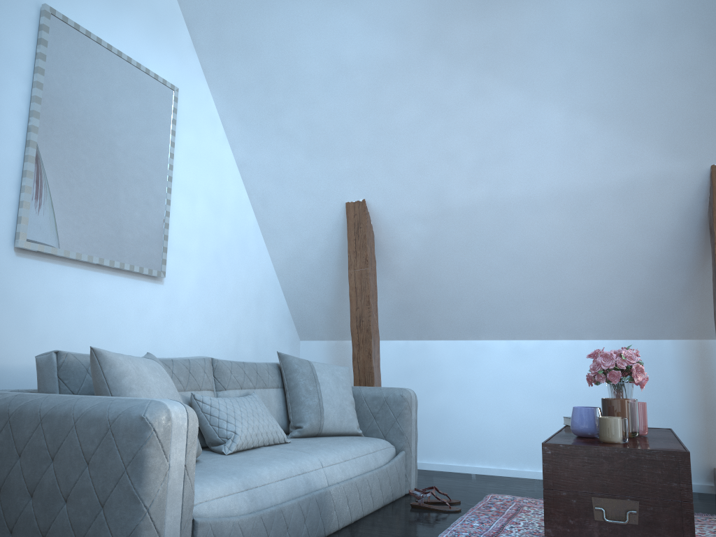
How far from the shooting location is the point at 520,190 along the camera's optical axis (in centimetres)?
386

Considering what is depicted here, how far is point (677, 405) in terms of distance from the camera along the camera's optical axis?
4.00 meters

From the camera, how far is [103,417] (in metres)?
1.78

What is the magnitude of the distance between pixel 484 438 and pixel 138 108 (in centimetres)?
317

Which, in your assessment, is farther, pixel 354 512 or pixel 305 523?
pixel 354 512

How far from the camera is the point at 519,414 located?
4381 millimetres

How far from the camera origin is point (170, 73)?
12.5 ft

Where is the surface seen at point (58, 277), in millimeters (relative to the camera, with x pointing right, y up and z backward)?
(-1447, -46, -2994)

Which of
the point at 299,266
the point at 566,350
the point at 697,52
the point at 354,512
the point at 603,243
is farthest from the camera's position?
the point at 299,266

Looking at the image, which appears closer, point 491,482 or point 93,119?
point 93,119

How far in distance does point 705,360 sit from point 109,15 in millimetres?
4136

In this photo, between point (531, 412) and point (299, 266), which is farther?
point (299, 266)

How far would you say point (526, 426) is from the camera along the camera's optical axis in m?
4.35

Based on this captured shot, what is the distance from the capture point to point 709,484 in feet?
12.7

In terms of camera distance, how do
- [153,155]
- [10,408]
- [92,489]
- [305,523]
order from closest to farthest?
[92,489], [10,408], [305,523], [153,155]

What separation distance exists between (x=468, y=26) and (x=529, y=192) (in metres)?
1.06

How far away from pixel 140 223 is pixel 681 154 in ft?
9.99

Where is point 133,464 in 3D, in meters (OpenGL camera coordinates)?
(-0.62, -0.54, -1.70)

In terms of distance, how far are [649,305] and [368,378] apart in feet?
6.20

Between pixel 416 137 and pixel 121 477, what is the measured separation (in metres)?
2.79

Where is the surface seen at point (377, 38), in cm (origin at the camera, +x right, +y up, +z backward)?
(12, 135, -364)

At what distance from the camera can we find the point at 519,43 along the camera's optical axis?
3413 mm
